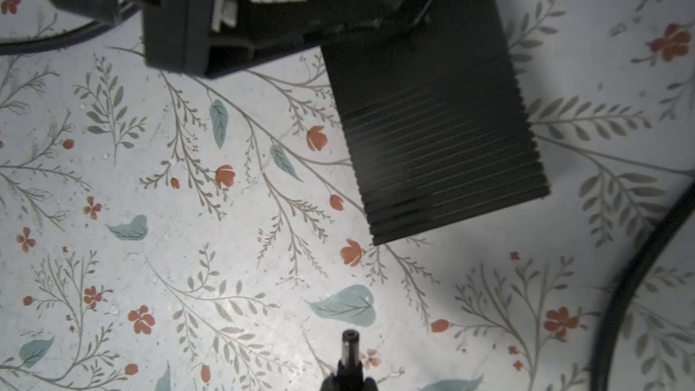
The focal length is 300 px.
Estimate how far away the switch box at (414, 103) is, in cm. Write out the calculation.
Physical size ≈ 6.5 cm
Opposite edges: (342, 125), (515, 74)
Size in pixels = √((515 − 342)² + (125 − 74)²) = 180 px
Distance = focal length × physical size / size in pixels = 300 × 6.5 / 180 = 10.8 cm
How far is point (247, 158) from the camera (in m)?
0.154
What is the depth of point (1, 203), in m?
0.187
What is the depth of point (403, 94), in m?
0.112
